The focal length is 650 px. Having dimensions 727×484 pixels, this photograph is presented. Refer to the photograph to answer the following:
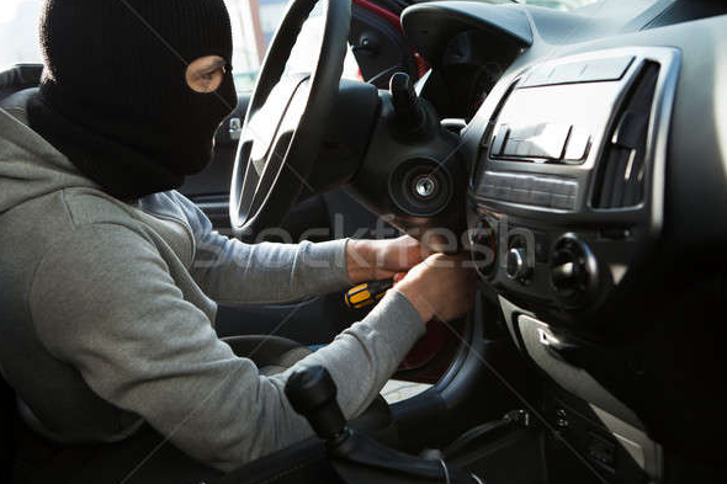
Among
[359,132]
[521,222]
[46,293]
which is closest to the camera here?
[46,293]

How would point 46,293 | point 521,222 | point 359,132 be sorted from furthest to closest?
point 359,132 → point 521,222 → point 46,293

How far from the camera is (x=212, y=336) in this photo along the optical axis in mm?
822

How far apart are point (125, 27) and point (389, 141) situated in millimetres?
422

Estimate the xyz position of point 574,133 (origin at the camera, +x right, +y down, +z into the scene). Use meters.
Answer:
(0.26, -0.14, 0.81)

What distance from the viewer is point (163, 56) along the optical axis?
827 mm

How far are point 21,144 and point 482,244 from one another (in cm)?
64

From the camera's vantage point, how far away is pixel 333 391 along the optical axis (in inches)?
28.2

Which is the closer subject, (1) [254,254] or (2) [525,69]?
(2) [525,69]

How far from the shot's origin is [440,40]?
1.23 metres

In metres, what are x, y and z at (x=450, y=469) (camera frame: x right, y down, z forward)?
(0.11, 0.29, 0.81)

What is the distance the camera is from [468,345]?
1392 millimetres

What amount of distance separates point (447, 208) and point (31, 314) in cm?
61

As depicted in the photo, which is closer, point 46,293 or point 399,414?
point 46,293

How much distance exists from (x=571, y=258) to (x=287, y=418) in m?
0.42

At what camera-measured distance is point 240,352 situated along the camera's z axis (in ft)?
3.78

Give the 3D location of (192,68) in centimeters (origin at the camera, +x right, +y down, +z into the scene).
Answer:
(-23, -23, 87)

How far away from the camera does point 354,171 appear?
1.06 meters

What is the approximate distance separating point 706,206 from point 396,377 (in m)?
1.13

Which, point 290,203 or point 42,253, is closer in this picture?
point 42,253

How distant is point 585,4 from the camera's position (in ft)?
4.09

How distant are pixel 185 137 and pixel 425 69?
3.84 ft

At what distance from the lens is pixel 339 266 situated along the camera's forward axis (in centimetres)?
128
